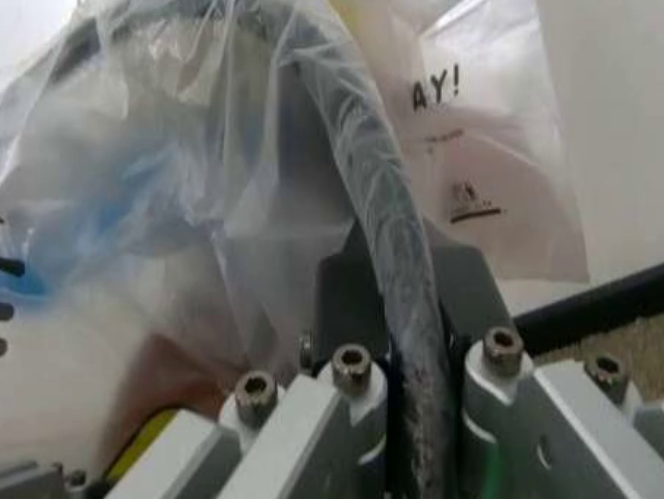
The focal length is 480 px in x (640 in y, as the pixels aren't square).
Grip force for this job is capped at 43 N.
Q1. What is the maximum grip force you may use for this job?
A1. 43 N

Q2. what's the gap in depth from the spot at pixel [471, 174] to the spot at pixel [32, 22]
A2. 3.5 inches

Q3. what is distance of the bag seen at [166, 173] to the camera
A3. 6.2 inches

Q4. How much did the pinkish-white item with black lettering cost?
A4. Can't tell from the photo.

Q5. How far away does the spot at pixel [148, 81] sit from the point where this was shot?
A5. 5.6 inches

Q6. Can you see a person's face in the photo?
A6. No, no face is visible.

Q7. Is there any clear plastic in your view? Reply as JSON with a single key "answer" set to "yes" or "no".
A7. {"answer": "yes"}

